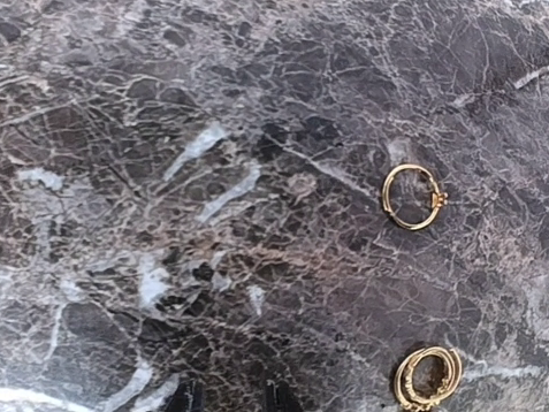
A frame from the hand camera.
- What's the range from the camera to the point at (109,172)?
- The depth is 0.108 m.
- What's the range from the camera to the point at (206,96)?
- The depth is 0.116 m.
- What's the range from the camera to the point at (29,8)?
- The depth is 0.106 m.
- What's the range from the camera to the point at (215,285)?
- The depth is 0.112 m.
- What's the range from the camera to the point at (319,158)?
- The depth is 0.121 m.
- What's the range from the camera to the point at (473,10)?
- The depth is 0.142 m.
